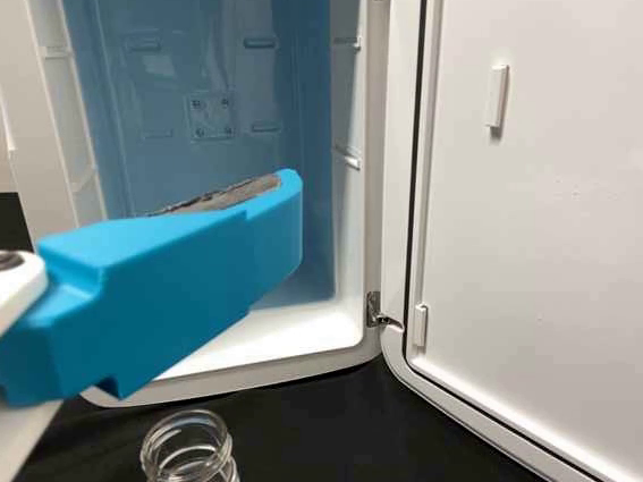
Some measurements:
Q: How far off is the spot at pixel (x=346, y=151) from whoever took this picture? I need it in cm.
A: 41.9 cm
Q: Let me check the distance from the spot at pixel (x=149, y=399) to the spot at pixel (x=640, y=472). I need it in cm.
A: 35.3 cm
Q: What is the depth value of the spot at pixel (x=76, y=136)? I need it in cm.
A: 35.2 cm
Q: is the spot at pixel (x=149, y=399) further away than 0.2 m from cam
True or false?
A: True
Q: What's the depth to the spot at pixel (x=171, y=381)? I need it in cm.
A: 41.5 cm
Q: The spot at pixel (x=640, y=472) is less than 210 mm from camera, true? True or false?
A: False
